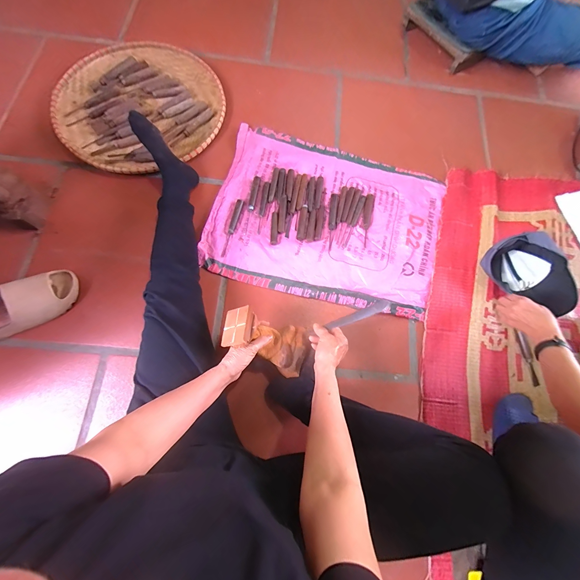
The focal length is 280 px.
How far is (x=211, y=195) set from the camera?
2.725 ft

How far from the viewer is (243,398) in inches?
26.25

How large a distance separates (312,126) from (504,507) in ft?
3.674

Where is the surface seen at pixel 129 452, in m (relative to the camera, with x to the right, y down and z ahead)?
(-0.201, 0.203, 0.348)

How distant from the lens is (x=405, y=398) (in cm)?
67.5

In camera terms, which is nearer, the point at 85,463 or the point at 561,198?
the point at 85,463

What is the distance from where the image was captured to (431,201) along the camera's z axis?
33.09 inches

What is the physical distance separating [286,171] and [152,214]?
1.301ft

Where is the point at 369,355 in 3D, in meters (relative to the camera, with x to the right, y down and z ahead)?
(0.206, 0.168, 0.720)

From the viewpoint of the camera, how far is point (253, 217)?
31.36 inches

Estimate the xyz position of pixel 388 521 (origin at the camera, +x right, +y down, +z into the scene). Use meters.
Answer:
(0.145, 0.342, 0.410)

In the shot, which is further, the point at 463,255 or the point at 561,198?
the point at 561,198

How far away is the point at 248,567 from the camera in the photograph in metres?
0.209

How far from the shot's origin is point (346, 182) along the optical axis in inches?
33.26

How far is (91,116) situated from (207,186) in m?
0.403

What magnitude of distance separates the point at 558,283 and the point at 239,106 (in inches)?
43.78

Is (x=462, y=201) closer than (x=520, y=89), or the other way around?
(x=462, y=201)

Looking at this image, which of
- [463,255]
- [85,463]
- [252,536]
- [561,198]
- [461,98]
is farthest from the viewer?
[461,98]

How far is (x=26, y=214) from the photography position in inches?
26.86

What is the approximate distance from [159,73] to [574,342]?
1458mm

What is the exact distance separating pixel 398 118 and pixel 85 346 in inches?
47.60

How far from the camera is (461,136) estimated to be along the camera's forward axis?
1.012 m

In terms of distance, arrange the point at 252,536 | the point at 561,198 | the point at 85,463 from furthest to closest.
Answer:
the point at 561,198
the point at 85,463
the point at 252,536
